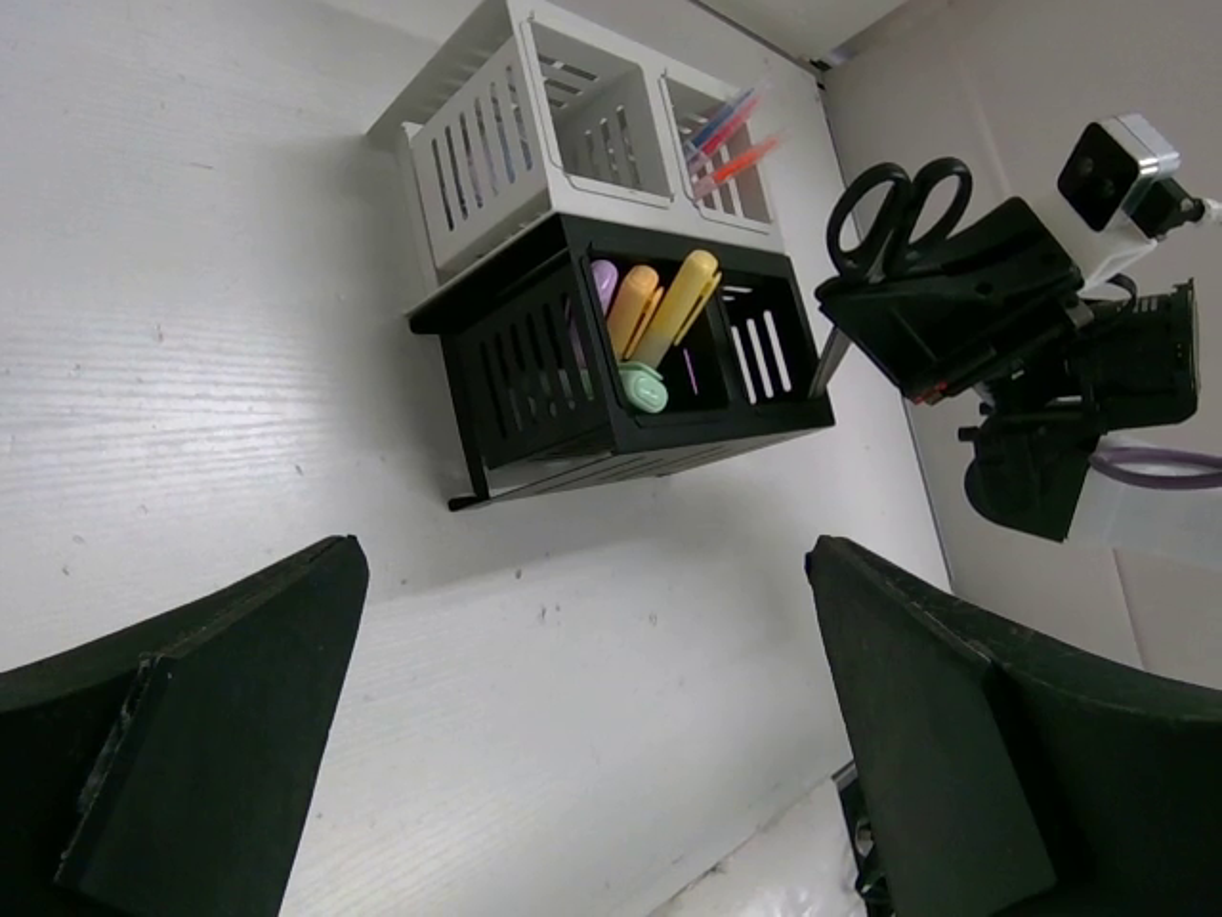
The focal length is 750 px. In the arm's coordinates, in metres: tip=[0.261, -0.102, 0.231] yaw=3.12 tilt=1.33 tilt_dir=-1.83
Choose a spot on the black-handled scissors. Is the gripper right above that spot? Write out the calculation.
Black-handled scissors: at (888, 253)
Going straight down, the gripper lands at: (231, 649)
Offset right in the picture: about 0.196 m
Offset up in the picture: about 0.175 m
Picture right, in the arm's axes = (cos(yaw), sin(yaw)) = (cos(3.12), sin(3.12)) = (-1.000, 0.022)
Picture up, in the arm's axes = (-sin(yaw), cos(yaw)) = (-0.022, -1.000)
Move = offset right * picture right + offset up * picture up = 0.196 * (-1.000, 0.022) + 0.175 * (-0.022, -1.000) = (-0.200, -0.171) m
Goal = tip + move = (0.261, -0.102) + (-0.200, -0.171) = (0.061, -0.273) m
Length of the move = sqrt((-0.200)^2 + (-0.171)^2) = 0.263 m
Lined up (within 0.02 m)? 0.263 >= 0.02, so no
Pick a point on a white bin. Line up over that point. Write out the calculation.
White bin: at (600, 142)
Going straight down, the gripper lands at: (231, 649)
Offset right in the picture: about 0.118 m
Offset up in the picture: about 0.270 m
Picture right, in the arm's axes = (cos(yaw), sin(yaw)) = (cos(3.12), sin(3.12)) = (-1.000, 0.022)
Picture up, in the arm's axes = (-sin(yaw), cos(yaw)) = (-0.022, -1.000)
Move = offset right * picture right + offset up * picture up = 0.118 * (-1.000, 0.022) + 0.270 * (-0.022, -1.000) = (-0.124, -0.267) m
Goal = tip + move = (0.261, -0.102) + (-0.124, -0.267) = (0.137, -0.369) m
Length of the move = sqrt((-0.124)^2 + (-0.267)^2) = 0.294 m
Lined up before the move (within 0.02 m)? 0.294 >= 0.02, so no
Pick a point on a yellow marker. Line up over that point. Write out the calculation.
Yellow marker: at (697, 277)
Going straight down, the gripper lands at: (231, 649)
Offset right in the picture: about 0.135 m
Offset up in the picture: about 0.166 m
Picture right, in the arm's axes = (cos(yaw), sin(yaw)) = (cos(3.12), sin(3.12)) = (-1.000, 0.022)
Picture up, in the arm's axes = (-sin(yaw), cos(yaw)) = (-0.022, -1.000)
Move = offset right * picture right + offset up * picture up = 0.135 * (-1.000, 0.022) + 0.166 * (-0.022, -1.000) = (-0.139, -0.163) m
Goal = tip + move = (0.261, -0.102) + (-0.139, -0.163) = (0.122, -0.265) m
Length of the move = sqrt((-0.139)^2 + (-0.163)^2) = 0.214 m
Lined up before the move (within 0.02 m)? 0.214 >= 0.02, so no
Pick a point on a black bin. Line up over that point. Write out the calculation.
Black bin: at (537, 390)
Going straight down, the gripper lands at: (231, 649)
Offset right in the picture: about 0.093 m
Offset up in the picture: about 0.119 m
Picture right, in the arm's axes = (cos(yaw), sin(yaw)) = (cos(3.12), sin(3.12)) = (-1.000, 0.022)
Picture up, in the arm's axes = (-sin(yaw), cos(yaw)) = (-0.022, -1.000)
Move = offset right * picture right + offset up * picture up = 0.093 * (-1.000, 0.022) + 0.119 * (-0.022, -1.000) = (-0.096, -0.117) m
Goal = tip + move = (0.261, -0.102) + (-0.096, -0.117) = (0.165, -0.219) m
Length of the move = sqrt((-0.096)^2 + (-0.117)^2) = 0.151 m
Lined up before the move (within 0.02 m)? 0.151 >= 0.02, so no
